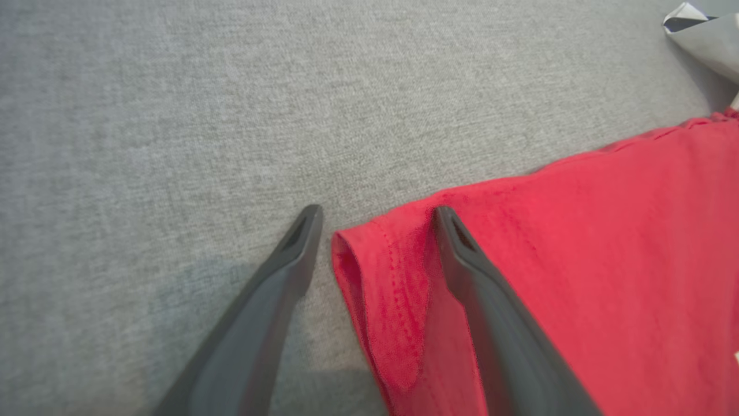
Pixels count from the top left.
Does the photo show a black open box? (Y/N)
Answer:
N
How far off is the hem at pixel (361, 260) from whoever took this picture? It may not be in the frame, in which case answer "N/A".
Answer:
8.4 cm
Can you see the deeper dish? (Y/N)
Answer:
N
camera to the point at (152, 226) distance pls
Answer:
7.7 cm
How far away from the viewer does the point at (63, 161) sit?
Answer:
7.6 cm
